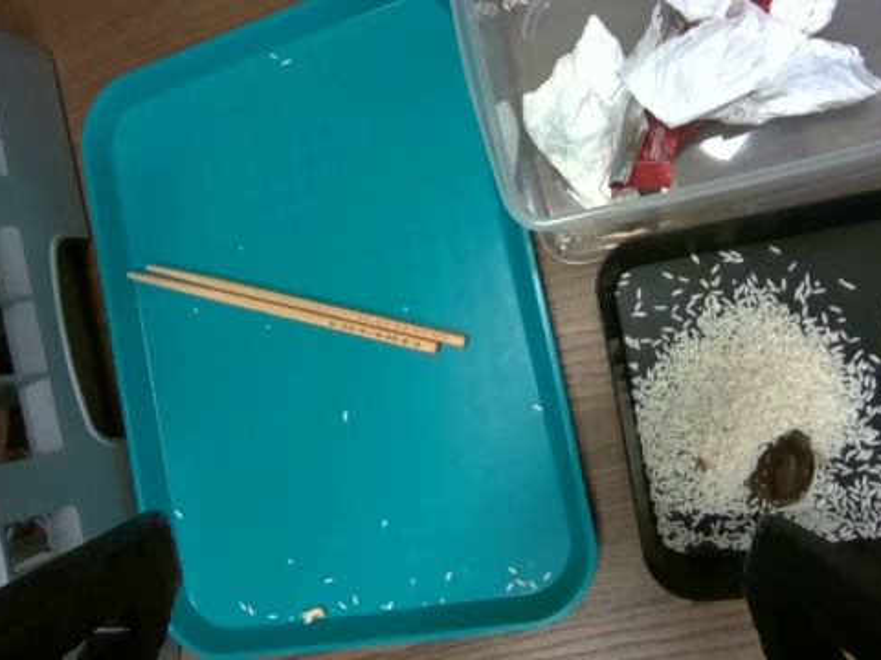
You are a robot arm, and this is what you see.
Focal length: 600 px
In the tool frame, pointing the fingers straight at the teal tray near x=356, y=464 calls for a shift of 6.8 centimeters left and 17.0 centimeters down.
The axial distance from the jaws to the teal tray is 24.2 centimeters.
